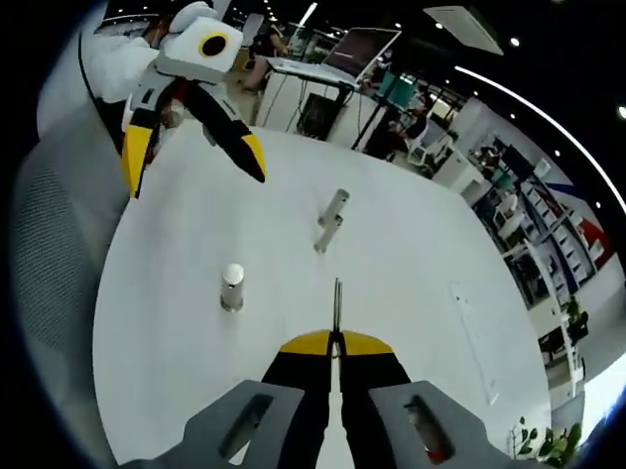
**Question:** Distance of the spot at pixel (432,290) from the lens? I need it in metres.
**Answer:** 0.334 m

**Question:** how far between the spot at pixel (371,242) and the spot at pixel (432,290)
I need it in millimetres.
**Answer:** 147 mm

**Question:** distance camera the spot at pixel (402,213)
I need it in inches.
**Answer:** 18.2 in

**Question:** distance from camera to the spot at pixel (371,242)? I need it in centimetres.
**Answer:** 35.1 cm

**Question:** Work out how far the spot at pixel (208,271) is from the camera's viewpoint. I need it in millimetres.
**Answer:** 217 mm

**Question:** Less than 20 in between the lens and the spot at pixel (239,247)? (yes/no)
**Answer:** yes

